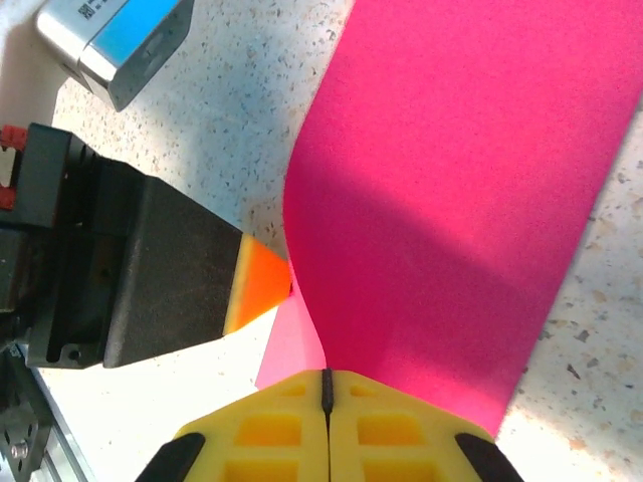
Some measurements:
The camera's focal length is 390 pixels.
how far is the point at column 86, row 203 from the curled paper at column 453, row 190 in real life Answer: 11.3 cm
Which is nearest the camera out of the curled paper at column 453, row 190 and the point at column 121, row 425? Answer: The curled paper at column 453, row 190
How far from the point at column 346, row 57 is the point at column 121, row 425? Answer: 24.5 cm
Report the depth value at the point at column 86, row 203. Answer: 11.6 cm
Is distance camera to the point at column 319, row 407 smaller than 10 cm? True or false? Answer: True
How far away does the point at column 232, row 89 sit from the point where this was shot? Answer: 19.3 cm
